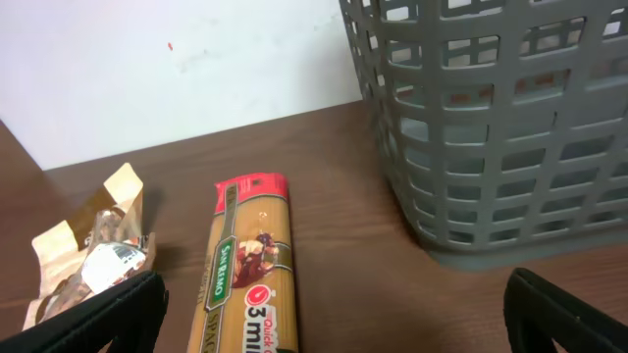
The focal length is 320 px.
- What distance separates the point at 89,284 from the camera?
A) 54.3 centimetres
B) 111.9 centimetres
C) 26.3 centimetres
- C
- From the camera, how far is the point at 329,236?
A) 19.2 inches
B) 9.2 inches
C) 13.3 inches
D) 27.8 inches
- C
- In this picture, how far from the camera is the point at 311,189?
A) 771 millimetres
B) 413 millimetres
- B
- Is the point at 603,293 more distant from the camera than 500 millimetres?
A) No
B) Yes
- A
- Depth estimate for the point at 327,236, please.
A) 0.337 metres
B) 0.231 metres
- A
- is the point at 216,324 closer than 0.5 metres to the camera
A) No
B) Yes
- B
